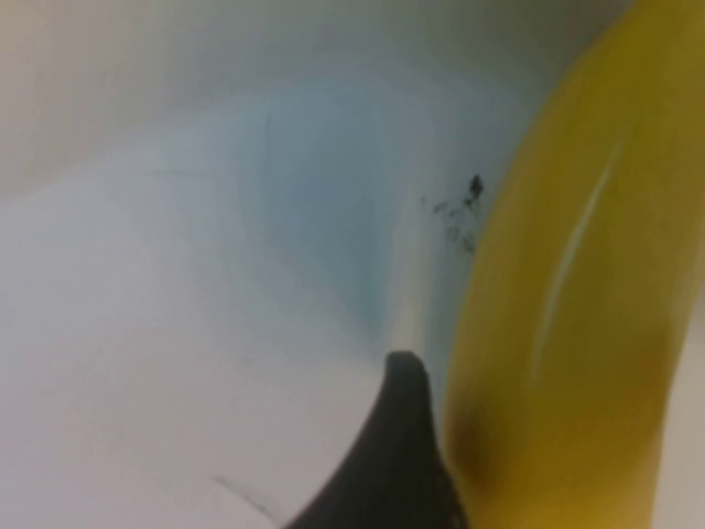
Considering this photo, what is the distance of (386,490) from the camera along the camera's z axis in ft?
0.236

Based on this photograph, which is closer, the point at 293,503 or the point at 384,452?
the point at 384,452

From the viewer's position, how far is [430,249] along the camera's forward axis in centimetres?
14.7

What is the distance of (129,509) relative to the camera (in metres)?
0.138

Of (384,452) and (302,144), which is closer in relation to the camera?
(384,452)

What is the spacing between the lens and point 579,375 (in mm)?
110

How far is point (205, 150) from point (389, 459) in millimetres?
86

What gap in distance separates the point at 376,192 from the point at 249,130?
0.030 m

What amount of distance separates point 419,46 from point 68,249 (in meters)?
0.087

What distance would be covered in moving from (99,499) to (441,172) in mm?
100

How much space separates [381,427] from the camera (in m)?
0.089

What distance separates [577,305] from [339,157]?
6.1 centimetres

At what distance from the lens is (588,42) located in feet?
0.488

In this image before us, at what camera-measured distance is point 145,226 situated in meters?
0.140

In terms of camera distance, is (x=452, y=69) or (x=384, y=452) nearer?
(x=384, y=452)

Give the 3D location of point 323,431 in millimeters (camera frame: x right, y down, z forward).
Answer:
(-4, 35, 144)

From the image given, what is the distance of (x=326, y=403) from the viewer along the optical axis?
0.144 m

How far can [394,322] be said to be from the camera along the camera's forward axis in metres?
0.146

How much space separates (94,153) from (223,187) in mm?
27

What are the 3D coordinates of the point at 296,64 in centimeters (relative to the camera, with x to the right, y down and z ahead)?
(-1.0, -4.5, 14.4)

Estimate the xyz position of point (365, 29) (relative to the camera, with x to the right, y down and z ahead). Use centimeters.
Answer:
(0.5, -5.3, 14.6)
